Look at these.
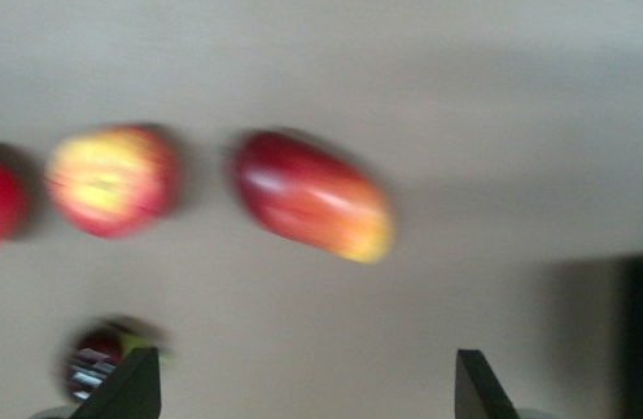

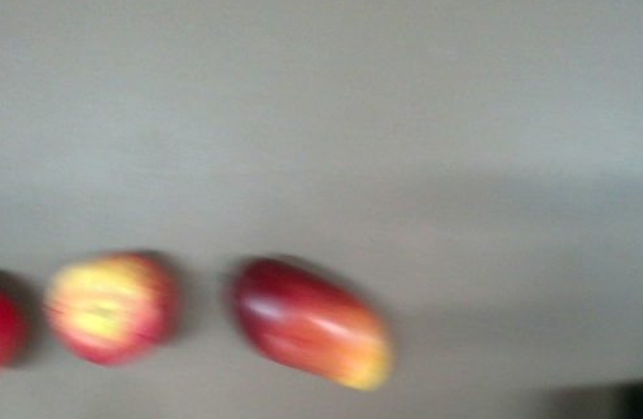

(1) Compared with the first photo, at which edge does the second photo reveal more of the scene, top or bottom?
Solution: top
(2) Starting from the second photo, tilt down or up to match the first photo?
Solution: down
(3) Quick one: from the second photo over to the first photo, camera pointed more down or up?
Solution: down
